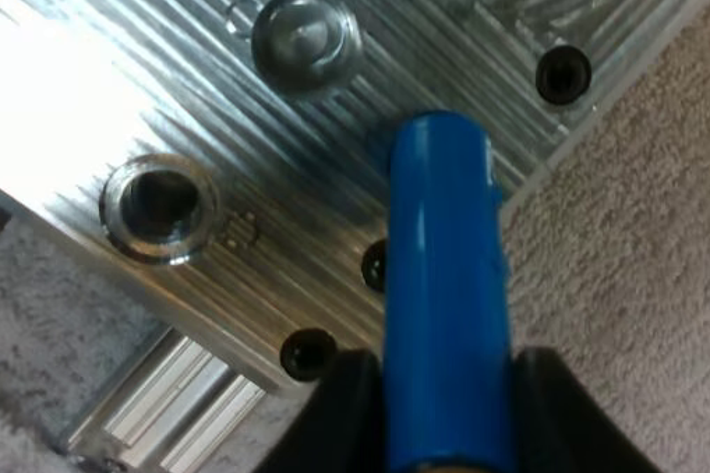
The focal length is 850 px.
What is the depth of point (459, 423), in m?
0.090
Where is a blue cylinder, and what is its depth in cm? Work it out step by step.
Location: (448, 345)
Endpoints: (386, 300), (504, 295)
Span in the image = √((504 − 386)² + (300 − 295)²) = 118 px
Physical span ≈ 1.5 cm
Distance from the camera = focal length × physical span ÷ span in the image = 850 × 1.5 ÷ 118 = 10.8 cm
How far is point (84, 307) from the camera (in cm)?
20.2
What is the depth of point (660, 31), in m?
0.152
